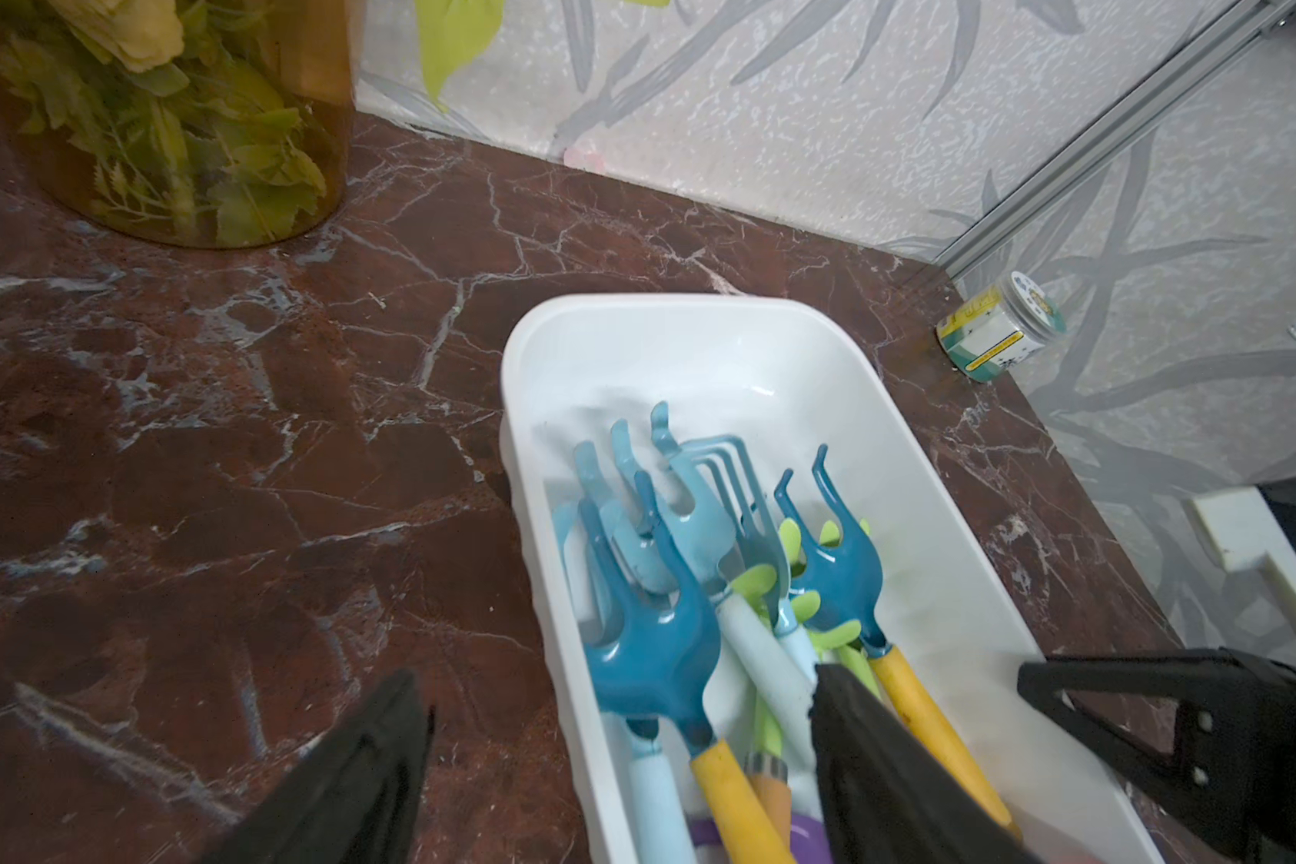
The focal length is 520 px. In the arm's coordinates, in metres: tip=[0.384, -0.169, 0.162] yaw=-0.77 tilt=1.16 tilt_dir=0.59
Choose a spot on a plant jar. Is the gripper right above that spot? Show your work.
Plant jar: pixel (171, 58)
Where the gripper would land: (451, 755)
Error right in the picture ≈ -0.162 m
Error up in the picture ≈ 0.198 m
Picture right, in the arm's axes = (cos(yaw), sin(yaw)) = (cos(-0.77), sin(-0.77)) = (0.718, -0.696)
Picture up, in the arm's axes = (-sin(yaw), cos(yaw)) = (0.696, 0.718)
Move = error right · picture right + error up · picture up = -0.162 · (0.718, -0.696) + 0.198 · (0.696, 0.718) = (0.021, 0.255) m
Target = tip + move = (0.384, -0.169) + (0.021, 0.255) = (0.405, 0.086) m
Length of the move = √(0.021² + 0.255²) = 0.256 m
Lined up (within 0.02 m)? 0.256 ≥ 0.02, so no
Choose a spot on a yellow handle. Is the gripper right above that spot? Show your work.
Yellow handle: pixel (719, 792)
Where the gripper would land: (451, 755)
Error right in the picture ≈ 0.096 m
Error up in the picture ≈ -0.011 m
Picture right, in the arm's axes = (cos(yaw), sin(yaw)) = (cos(-0.77), sin(-0.77)) = (0.718, -0.696)
Picture up, in the arm's axes = (-sin(yaw), cos(yaw)) = (0.696, 0.718)
Move = error right · picture right + error up · picture up = 0.096 · (0.718, -0.696) + (-0.011) · (0.696, 0.718) = (0.061, -0.075) m
Target = tip + move = (0.384, -0.169) + (0.061, -0.075) = (0.445, -0.244) m
Length of the move = √(0.061² + (-0.075)²) = 0.097 m
Lined up (within 0.02 m)? 0.097 ≥ 0.02, so no
